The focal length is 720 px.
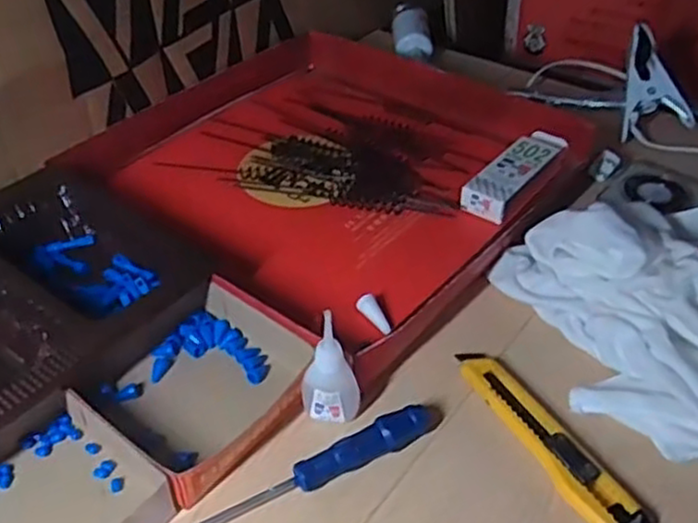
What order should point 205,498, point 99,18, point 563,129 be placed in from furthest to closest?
1. point 563,129
2. point 99,18
3. point 205,498

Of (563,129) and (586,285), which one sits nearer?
(586,285)

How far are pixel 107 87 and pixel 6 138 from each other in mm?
101

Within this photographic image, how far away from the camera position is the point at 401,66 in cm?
74.6

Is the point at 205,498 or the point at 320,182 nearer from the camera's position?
the point at 205,498

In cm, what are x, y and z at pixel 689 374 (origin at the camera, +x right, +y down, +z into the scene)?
(20.6, 6.8, 43.6)

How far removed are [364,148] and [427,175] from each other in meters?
0.072

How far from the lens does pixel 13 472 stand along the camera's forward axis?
1.426ft

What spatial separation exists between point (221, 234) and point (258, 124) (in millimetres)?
165

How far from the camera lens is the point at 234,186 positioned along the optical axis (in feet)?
2.110

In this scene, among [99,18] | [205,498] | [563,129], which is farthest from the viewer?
[563,129]

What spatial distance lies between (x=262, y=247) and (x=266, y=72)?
0.878 ft

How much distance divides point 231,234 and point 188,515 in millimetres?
242

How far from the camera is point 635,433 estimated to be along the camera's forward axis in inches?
17.67

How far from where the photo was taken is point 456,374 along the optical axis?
1.581ft

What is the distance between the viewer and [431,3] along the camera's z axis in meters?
0.922

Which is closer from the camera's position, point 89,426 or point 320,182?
point 89,426

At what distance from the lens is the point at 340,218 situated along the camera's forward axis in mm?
604

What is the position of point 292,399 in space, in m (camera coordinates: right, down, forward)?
(-0.035, 0.087, 0.455)

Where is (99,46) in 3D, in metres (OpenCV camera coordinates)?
(-0.207, -0.178, 0.597)

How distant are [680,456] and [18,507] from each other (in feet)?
1.281

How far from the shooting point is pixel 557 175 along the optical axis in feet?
2.052

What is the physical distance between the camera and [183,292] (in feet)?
1.732
